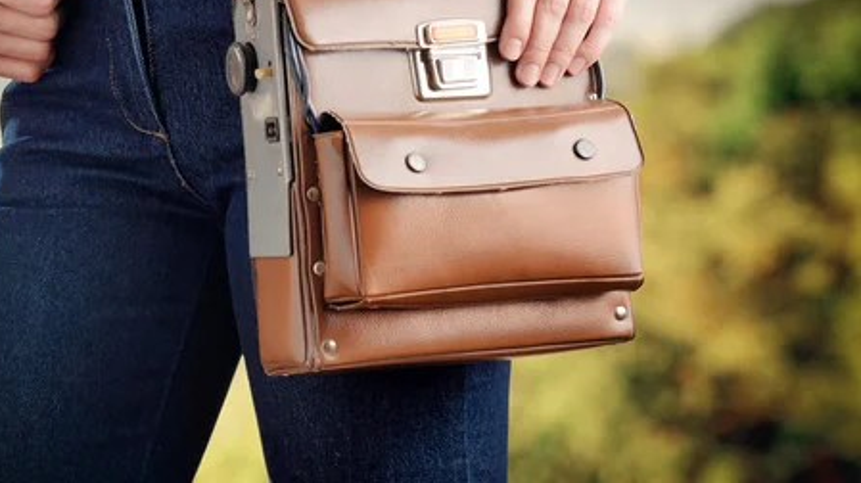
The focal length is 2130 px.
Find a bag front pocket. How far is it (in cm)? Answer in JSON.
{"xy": [480, 207], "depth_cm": 130.8}
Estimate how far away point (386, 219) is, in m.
1.290
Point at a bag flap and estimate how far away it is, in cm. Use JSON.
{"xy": [493, 146], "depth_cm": 131.4}
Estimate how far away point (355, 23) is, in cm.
135.0
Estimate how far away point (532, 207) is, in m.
1.317
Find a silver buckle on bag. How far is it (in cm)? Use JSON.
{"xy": [451, 60], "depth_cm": 136.2}
